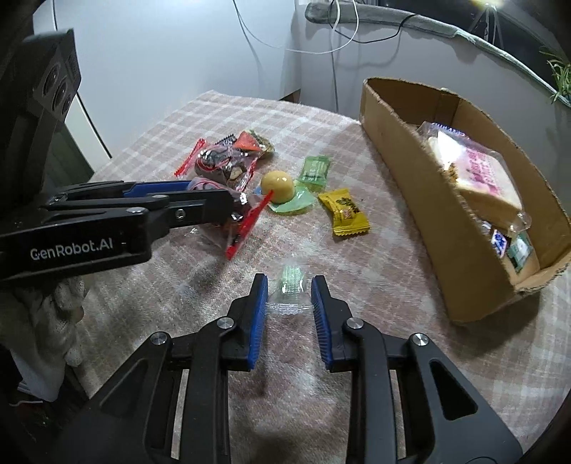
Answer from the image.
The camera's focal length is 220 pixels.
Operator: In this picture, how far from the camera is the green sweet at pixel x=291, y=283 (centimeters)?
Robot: approximately 13.5 cm
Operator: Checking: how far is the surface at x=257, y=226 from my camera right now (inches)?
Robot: approximately 6.5 in
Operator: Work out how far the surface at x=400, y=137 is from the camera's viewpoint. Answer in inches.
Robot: approximately 5.6 in
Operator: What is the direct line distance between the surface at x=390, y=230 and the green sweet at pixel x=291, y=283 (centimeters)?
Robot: approximately 8.5 cm
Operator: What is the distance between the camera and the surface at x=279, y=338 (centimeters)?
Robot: approximately 11.5 cm
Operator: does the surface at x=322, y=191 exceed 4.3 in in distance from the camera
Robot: yes
